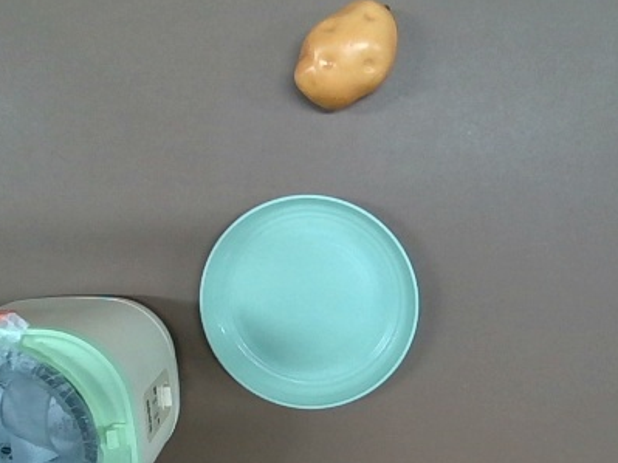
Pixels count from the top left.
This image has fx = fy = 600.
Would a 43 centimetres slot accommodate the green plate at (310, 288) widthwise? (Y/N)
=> Y
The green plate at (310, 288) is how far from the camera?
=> The camera is 22.0 inches from the green plate at (310, 288).
